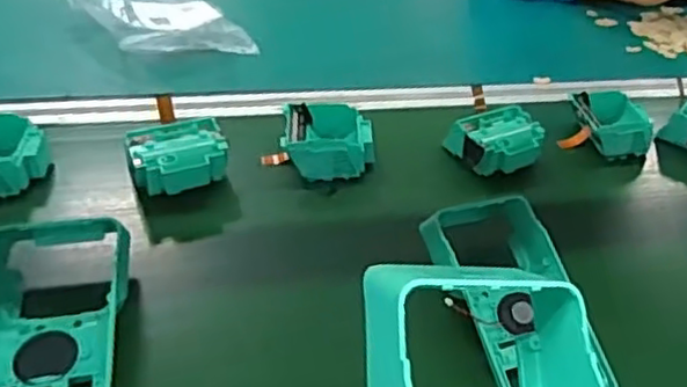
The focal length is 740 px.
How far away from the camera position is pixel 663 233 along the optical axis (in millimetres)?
792

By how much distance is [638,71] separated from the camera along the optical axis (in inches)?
35.67

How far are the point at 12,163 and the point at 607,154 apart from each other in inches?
20.82

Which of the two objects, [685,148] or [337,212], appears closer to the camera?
[337,212]

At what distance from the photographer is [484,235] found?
2.000 ft

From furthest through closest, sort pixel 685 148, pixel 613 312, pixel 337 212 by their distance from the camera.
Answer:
pixel 613 312 → pixel 685 148 → pixel 337 212

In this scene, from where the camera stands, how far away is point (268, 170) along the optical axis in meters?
0.70

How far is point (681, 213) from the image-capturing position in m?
0.77

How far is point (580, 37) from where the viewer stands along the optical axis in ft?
3.24

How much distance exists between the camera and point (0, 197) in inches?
26.96

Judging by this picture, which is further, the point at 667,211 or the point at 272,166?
the point at 667,211

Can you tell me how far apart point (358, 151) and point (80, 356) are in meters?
0.28

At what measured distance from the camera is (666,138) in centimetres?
74.7

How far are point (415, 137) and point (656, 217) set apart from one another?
0.30 m

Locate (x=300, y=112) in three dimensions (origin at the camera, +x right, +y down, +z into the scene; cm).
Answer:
(-3.6, -7.7, 71.9)

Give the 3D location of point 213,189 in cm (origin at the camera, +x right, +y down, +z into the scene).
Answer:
(-10.6, -0.6, 68.0)

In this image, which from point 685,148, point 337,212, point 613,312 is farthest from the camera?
point 613,312

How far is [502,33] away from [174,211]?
0.59 m

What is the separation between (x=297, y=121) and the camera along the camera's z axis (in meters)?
0.72

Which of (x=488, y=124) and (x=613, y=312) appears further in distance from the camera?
(x=613, y=312)

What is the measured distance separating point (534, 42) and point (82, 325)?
71.5 cm

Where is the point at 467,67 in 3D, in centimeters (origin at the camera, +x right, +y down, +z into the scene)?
(17.8, -17.9, 103.5)
